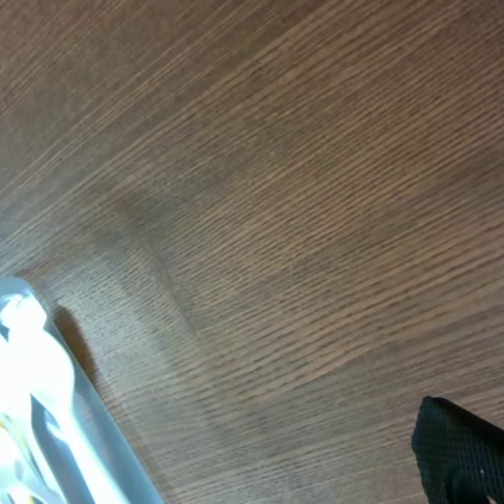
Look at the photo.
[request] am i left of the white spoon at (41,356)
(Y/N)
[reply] N
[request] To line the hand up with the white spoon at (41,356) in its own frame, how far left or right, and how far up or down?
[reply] 90 mm left; 94 mm down
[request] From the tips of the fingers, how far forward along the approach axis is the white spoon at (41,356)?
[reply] 142 mm
